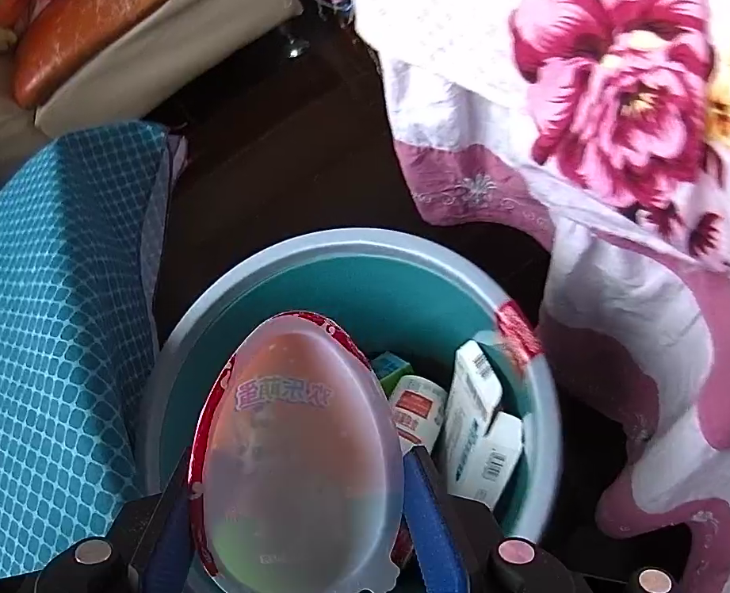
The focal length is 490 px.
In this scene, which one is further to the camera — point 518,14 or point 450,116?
point 450,116

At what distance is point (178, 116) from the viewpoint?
1157 millimetres

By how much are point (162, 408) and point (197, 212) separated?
33.13 inches

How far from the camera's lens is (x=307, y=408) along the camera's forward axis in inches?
4.29

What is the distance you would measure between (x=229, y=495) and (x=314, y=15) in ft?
4.214

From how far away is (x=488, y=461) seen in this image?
0.284 metres

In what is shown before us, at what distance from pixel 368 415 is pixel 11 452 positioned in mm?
253

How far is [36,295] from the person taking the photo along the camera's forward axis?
0.899 feet

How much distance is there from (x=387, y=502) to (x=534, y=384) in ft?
0.423

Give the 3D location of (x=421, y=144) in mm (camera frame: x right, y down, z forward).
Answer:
(53, -138, 428)

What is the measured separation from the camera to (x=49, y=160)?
35.4cm

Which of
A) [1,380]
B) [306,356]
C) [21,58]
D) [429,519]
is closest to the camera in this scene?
[429,519]

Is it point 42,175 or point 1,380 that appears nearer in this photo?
point 1,380

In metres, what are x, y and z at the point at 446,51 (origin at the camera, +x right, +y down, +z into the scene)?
(0.061, -0.174, 0.312)

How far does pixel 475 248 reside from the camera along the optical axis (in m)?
0.723

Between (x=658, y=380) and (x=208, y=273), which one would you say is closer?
(x=658, y=380)

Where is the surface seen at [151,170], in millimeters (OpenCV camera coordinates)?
(-210, -131, 446)

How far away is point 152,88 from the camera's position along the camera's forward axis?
3.102 feet

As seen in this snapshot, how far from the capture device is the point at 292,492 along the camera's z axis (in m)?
0.102

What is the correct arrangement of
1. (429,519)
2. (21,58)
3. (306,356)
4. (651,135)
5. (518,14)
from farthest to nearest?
1. (21,58)
2. (518,14)
3. (651,135)
4. (306,356)
5. (429,519)

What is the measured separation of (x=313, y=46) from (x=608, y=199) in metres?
1.143

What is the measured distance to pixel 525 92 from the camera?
23.0 centimetres

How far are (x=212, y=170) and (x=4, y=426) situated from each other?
916 mm
